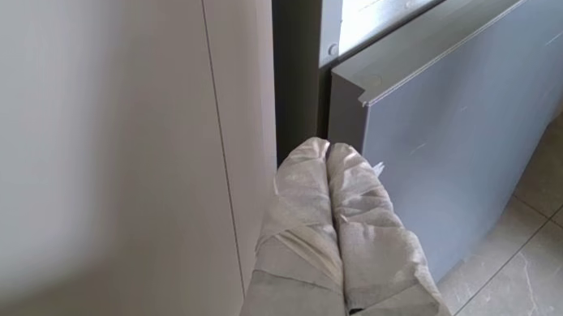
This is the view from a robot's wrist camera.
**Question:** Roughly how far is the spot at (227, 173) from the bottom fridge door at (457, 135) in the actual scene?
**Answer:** about 0.320 m

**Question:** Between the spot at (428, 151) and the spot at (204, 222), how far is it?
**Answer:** about 0.286 m

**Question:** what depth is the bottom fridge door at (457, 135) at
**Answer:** about 0.678 m

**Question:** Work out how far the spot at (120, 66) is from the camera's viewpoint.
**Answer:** about 0.363 m

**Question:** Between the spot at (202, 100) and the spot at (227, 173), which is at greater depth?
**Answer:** the spot at (227, 173)

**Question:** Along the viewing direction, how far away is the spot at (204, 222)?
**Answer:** about 0.540 m

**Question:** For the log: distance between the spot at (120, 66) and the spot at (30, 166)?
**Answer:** about 0.092 m

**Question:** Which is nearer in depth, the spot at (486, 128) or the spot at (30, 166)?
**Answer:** the spot at (30, 166)

